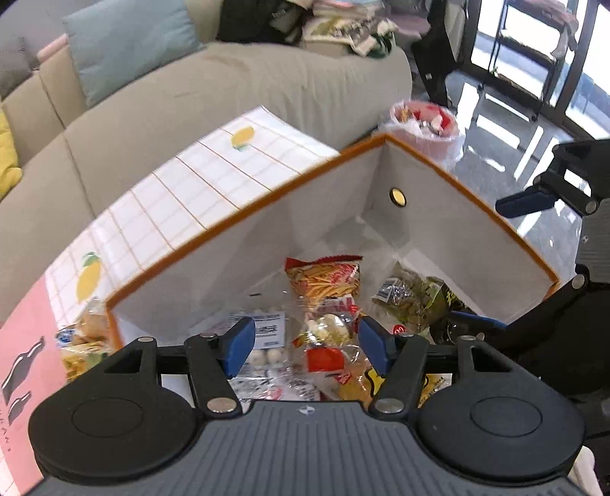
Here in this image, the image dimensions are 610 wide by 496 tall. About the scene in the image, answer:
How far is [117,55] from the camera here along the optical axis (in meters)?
0.577

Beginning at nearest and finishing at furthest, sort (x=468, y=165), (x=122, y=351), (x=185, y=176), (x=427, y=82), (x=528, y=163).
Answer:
(x=122, y=351) → (x=185, y=176) → (x=427, y=82) → (x=468, y=165) → (x=528, y=163)

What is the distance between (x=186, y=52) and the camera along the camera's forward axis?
69.9cm

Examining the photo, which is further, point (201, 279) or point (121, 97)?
point (121, 97)

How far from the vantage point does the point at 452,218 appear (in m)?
0.242

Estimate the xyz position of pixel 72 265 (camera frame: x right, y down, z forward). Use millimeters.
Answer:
(-364, 14, 328)

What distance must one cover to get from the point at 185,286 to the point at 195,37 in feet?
3.117

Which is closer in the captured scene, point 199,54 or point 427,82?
point 199,54

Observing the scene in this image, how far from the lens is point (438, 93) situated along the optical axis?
0.978m

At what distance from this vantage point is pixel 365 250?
0.314m

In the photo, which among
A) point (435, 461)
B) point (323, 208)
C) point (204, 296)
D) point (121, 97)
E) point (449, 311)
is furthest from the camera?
point (121, 97)

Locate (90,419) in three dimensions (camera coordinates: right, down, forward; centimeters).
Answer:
(-5.1, 3.8, 4.4)

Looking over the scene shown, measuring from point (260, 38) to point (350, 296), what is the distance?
0.889m

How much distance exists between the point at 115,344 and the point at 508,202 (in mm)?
286

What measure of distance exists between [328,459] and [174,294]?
207 millimetres

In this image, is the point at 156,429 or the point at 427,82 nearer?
the point at 156,429

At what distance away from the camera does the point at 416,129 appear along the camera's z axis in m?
0.715

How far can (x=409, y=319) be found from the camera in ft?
0.800

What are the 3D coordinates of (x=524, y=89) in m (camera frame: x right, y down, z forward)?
(1.392, -1.071, 1.182)

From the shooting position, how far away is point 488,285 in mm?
241

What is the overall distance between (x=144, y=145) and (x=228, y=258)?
40.0 centimetres

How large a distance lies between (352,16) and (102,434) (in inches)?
39.49

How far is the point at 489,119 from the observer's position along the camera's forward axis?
141.6 centimetres
